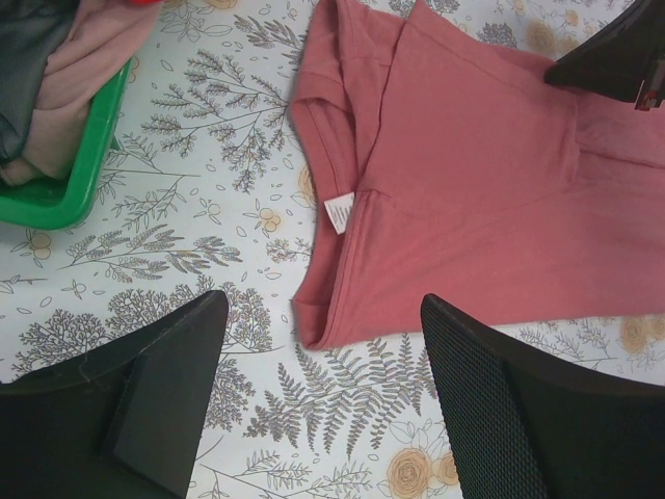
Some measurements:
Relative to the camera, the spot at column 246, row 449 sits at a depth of 278 mm.
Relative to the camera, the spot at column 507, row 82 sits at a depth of 371 mm.
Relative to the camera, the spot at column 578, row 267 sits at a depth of 391 mm.
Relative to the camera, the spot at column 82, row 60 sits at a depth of 205 mm.
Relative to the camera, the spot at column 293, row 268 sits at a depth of 300 mm.
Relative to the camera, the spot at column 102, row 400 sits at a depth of 69 mm.
